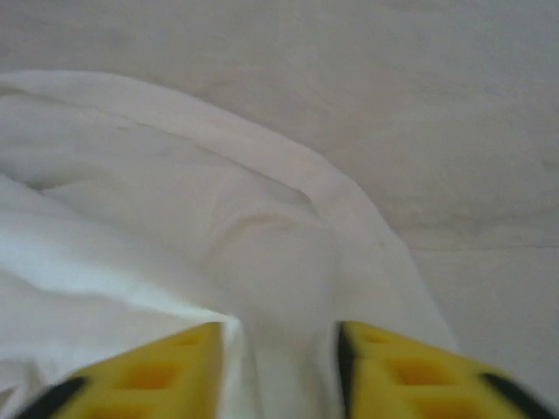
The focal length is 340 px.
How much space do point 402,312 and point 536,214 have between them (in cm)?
8.3

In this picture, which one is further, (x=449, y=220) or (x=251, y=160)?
(x=251, y=160)

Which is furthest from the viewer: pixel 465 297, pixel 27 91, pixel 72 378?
pixel 27 91

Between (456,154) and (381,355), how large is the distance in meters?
0.154

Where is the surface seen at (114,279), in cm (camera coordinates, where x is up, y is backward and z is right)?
(-3.9, -19.4, -9.1)

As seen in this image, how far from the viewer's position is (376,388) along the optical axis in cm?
6.1

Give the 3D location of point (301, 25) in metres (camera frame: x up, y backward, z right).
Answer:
(0.132, -0.243, 0.019)

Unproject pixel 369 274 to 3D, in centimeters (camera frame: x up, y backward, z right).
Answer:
(-3.4, -18.4, 5.1)

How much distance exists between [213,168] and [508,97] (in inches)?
7.05

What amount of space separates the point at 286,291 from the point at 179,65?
19.1cm

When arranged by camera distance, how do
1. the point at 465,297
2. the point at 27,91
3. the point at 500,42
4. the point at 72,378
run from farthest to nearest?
the point at 27,91 → the point at 500,42 → the point at 465,297 → the point at 72,378

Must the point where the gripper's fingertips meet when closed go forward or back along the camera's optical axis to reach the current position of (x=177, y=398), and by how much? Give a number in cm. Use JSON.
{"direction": "back", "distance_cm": 3.5}

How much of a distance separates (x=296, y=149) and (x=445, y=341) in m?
0.134

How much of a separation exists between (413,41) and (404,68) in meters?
0.020

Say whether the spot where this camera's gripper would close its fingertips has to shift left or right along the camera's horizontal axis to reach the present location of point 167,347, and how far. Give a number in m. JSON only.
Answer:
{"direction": "left", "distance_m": 0.025}

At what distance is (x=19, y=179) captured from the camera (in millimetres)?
268

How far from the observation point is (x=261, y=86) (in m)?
0.237

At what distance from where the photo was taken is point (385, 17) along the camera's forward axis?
0.741ft

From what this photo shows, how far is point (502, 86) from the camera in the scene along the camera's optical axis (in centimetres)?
19.2

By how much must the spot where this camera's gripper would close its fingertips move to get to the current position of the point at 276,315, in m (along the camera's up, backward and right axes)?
(-0.023, -0.097, -0.001)

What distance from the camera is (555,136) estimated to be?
0.177 metres

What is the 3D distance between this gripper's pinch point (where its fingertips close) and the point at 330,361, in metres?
0.096

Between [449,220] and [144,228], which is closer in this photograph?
[449,220]

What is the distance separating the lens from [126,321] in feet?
0.628

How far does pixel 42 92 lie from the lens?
11.32 inches

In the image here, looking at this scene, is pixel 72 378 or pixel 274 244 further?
pixel 274 244

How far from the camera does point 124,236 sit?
0.217 meters
